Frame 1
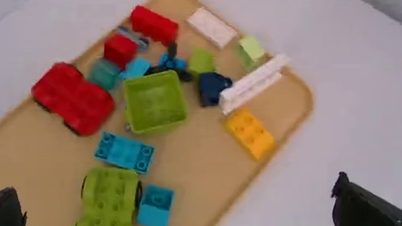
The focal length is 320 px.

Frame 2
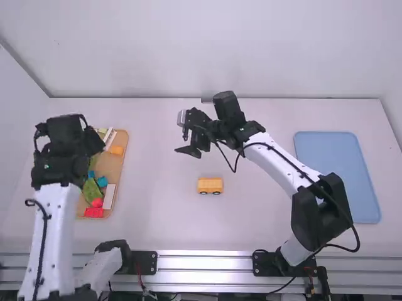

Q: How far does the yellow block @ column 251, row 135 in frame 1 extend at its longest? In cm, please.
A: 6.0
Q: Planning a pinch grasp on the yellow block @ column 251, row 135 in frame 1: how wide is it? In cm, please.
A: 3.6
